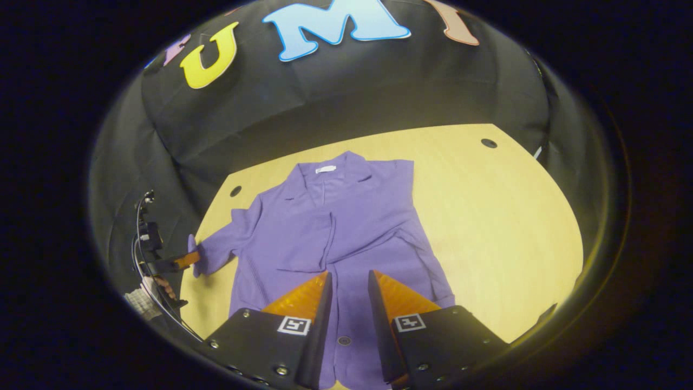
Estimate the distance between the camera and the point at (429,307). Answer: 3.0 in
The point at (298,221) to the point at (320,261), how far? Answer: 4.9 in
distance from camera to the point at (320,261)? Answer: 10.7 in
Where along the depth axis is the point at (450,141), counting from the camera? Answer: 17.2 in
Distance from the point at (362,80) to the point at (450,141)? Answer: 13.1 in
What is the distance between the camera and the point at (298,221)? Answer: 14.2 in
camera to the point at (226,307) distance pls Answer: 9.5 in
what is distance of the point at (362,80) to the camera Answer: 15.3 in
